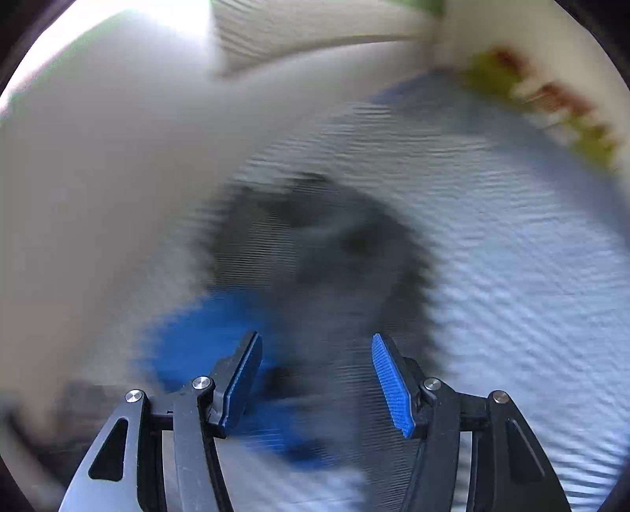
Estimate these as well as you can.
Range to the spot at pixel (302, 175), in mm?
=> 395 mm from the camera.
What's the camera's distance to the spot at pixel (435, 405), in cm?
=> Around 6.2 cm.
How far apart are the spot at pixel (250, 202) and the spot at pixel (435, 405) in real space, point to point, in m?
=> The distance is about 0.383 m.
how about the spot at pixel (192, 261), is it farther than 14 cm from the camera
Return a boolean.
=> True
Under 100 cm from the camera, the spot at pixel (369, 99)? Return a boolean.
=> True
